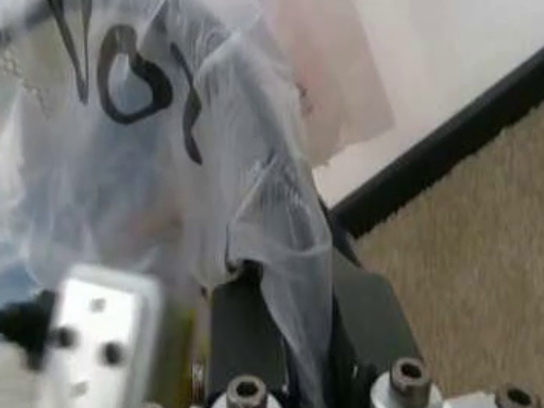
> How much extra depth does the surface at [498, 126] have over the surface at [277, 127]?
I'd say 43 cm.
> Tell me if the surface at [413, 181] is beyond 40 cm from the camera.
yes
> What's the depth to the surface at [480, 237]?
51 cm or so.
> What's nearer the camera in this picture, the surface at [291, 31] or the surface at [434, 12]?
The surface at [291, 31], by the look of it.
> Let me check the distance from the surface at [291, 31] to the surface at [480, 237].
roughly 30 cm
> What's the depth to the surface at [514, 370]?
Approximately 44 cm.
